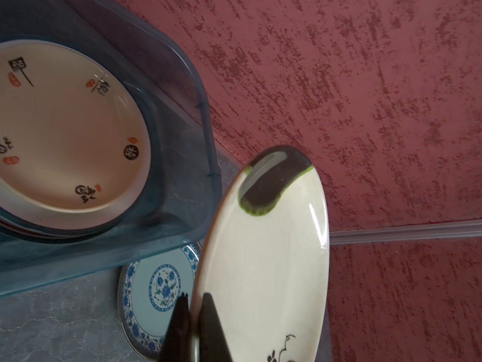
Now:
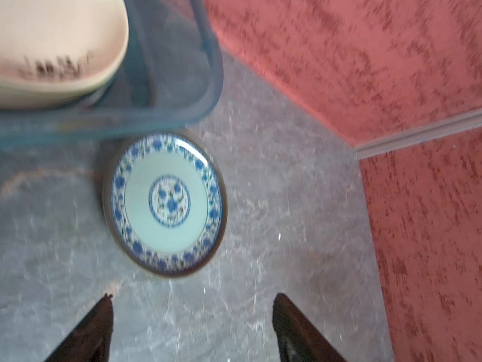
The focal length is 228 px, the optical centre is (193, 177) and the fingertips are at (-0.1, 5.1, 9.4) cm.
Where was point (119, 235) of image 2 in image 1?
[124, 319]
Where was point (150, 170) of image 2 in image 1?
[153, 260]
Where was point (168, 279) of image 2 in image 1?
[154, 360]
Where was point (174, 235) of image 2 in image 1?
[164, 318]
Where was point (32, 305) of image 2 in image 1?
out of view
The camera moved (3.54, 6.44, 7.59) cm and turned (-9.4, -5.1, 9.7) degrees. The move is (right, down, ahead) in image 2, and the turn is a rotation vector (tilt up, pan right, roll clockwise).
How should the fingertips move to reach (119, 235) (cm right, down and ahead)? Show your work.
Match in image 1: (124, 319)
Lens distortion: small
With the camera's turn undone = (124, 319) rotated by (9.4, 5.1, -9.7) degrees = (170, 276)
Disparity in x = 170 − 119 = 51 px
Pixels from centre = 170 − 193 = -23 px
Depth = (focal length × move right − pixels from centre × move ahead) ÷ disparity = (228 × 3.54 − (-23) × 7.59) ÷ 51 = (807.12 − (-174.57)) ÷ 51 = 981.69 ÷ 51 = 19.2 cm
Right of the camera ≈ -6.3 cm
Down from the camera ≈ 4.6 cm
From the fingertips = (right, down, depth) − fingertips = (-6.3, 4.6, 19.2) − (-0.1, 5.1, 9.4) = (-6.2, -0.5, 9.8) cm
Between the fingers? no
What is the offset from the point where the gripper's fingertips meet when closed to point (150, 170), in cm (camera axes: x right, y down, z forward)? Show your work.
Match in image 1: (153, 260)
Lens distortion: small, but non-square pixels can throw off triangulation
Depth by eye ≈ 24.4 cm
Right of the camera = (x − centre x) × depth ÷ focal length = (150 − 193) × 24.4 ÷ 228 = -4.6 cm
Down from the camera = (y − centre y) × depth ÷ focal length = (170 − 177) × 24.4 ÷ 228 = -0.7 cm
From the fingertips = (right, down, depth) − fingertips = (-4.6, -0.7, 24.4) − (-0.1, 5.1, 9.4) = (-4.5, -5.8, 15.0) cm
Between the fingers? no
